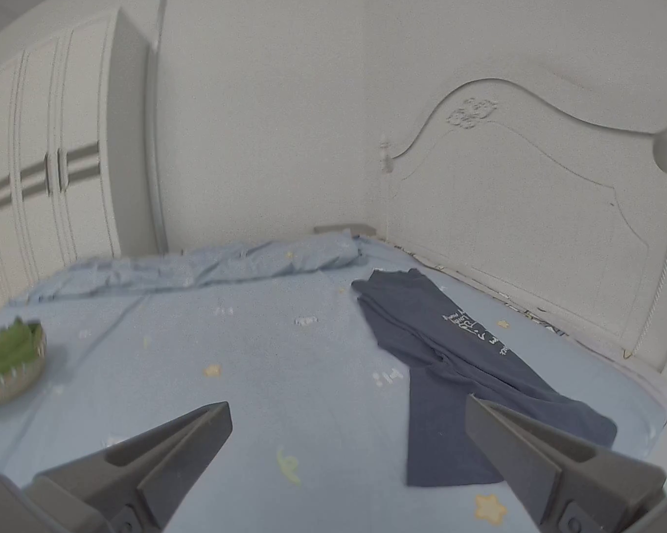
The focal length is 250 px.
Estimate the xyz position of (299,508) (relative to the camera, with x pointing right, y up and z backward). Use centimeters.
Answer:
(-3.7, -24.2, -19.1)

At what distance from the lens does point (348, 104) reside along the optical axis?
5.739ft

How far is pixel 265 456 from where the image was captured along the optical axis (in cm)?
25.1

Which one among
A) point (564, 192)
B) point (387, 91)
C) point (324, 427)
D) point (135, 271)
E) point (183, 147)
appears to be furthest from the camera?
point (183, 147)

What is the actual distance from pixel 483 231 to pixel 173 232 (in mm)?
1957

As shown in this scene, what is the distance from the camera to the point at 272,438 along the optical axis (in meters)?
0.278

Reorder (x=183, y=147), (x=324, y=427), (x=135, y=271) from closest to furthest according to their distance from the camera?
(x=324, y=427) < (x=135, y=271) < (x=183, y=147)

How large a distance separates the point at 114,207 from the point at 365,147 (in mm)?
1702

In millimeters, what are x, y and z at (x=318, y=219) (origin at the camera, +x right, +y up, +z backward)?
(-117, 361, -1935)

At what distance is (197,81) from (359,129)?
1.248 meters

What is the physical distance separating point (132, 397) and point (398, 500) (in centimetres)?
42.1

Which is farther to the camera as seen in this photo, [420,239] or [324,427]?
[420,239]

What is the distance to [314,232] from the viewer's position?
1.934 meters

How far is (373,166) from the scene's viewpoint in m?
1.668

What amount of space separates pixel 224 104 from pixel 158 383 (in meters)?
1.869

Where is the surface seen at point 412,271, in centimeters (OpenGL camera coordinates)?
(26.4, -1.4, -82.6)

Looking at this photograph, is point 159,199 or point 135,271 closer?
point 135,271

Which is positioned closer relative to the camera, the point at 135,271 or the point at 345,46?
the point at 135,271

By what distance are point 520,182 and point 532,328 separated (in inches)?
14.69

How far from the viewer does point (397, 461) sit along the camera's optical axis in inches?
9.42

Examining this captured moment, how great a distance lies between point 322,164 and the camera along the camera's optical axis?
1.834 m

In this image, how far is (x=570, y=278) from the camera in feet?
1.452

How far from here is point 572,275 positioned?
1.433ft
